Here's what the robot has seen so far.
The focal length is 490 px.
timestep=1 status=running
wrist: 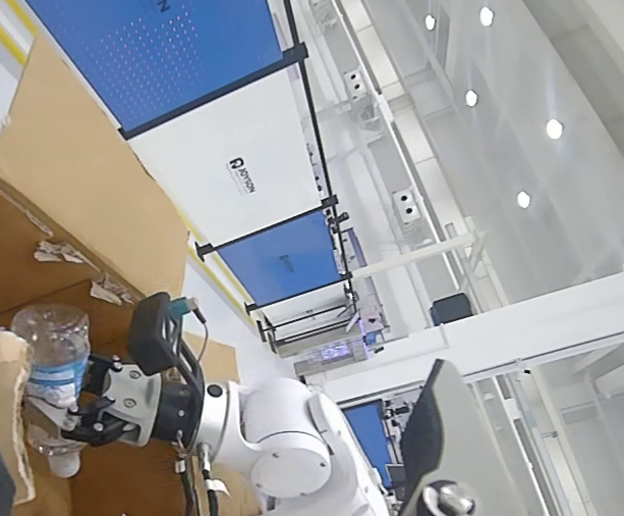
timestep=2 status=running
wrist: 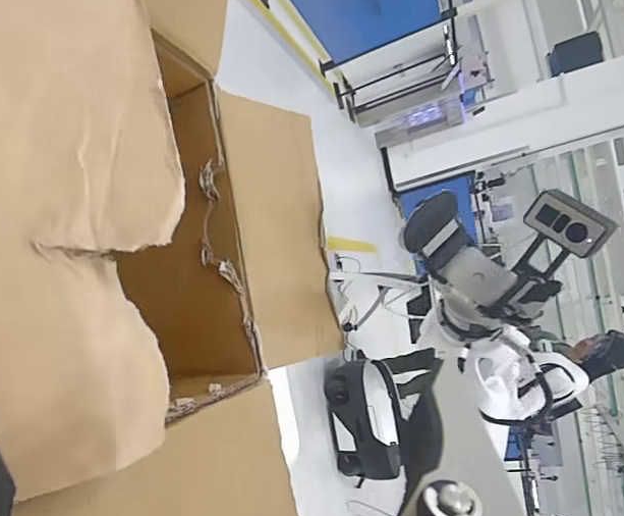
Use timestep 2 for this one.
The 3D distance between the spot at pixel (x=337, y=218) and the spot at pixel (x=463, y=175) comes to 3.06 m.
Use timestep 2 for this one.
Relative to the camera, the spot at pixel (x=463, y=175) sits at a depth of 6.70 m.
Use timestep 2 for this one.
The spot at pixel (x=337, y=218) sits 4.16 m from the camera.
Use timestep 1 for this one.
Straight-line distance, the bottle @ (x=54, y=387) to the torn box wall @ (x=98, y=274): 0.12 m.
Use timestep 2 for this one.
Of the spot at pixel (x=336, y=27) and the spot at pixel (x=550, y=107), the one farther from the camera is the spot at pixel (x=550, y=107).
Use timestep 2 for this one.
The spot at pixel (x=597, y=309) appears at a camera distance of 7.00 m.
